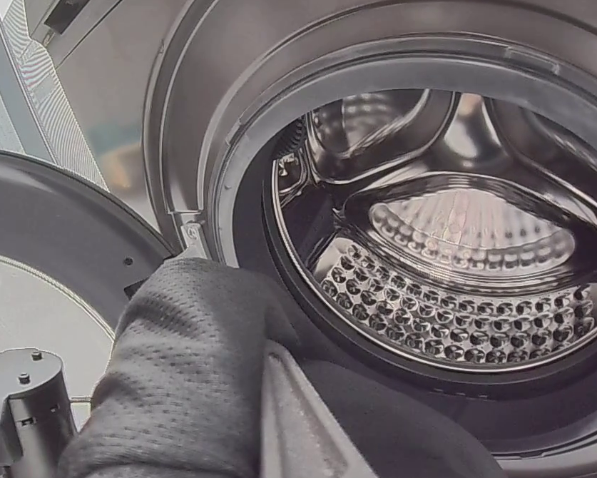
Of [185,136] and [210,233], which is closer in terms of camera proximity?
[185,136]

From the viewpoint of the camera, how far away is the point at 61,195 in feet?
0.86

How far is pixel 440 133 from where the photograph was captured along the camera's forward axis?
1.463 feet

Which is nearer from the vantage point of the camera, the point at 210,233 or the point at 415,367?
the point at 210,233

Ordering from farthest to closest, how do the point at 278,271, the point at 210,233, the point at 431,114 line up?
1. the point at 431,114
2. the point at 278,271
3. the point at 210,233

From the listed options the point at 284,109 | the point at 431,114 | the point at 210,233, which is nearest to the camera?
the point at 284,109

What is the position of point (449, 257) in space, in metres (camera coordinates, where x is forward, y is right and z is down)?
(0.522, 0.211, 0.031)

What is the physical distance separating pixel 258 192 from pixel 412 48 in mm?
191

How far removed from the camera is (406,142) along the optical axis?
1.576ft

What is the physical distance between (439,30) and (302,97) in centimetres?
7.7

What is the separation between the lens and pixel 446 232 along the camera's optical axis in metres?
0.52

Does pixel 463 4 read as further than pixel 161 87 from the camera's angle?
No

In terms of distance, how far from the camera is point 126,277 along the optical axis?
0.30m

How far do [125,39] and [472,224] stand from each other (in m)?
0.47

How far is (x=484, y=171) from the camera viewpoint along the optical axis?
44.5 centimetres

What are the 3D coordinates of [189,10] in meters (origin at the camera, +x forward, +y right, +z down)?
(0.181, -0.061, -0.132)

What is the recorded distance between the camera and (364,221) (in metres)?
0.60

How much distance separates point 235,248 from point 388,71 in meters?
0.19

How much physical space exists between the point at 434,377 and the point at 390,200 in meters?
0.27

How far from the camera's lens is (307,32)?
164 millimetres

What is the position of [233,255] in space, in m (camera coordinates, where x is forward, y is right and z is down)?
(0.303, -0.052, 0.014)

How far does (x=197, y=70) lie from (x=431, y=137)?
1.116 feet

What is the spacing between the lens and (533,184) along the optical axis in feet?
1.38
